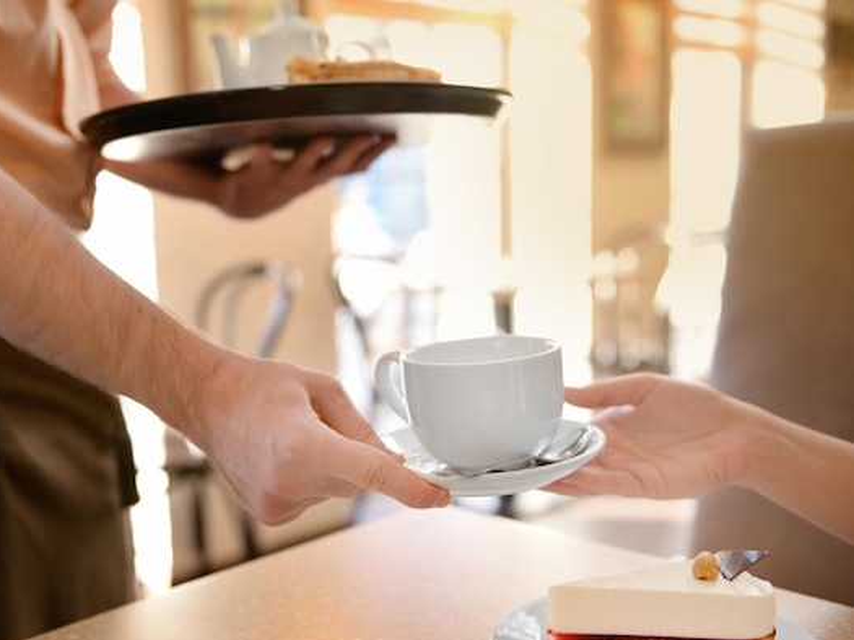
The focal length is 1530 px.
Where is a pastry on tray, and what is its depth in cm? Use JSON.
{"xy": [355, 70], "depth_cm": 132.4}
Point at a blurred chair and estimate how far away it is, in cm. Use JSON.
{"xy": [246, 331], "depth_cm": 317.4}
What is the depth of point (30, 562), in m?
1.335
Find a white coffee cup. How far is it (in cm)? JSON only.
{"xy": [477, 398], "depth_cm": 102.6}
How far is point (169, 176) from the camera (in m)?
1.521
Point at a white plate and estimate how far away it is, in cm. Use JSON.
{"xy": [495, 479], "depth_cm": 100.1}
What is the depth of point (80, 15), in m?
1.495
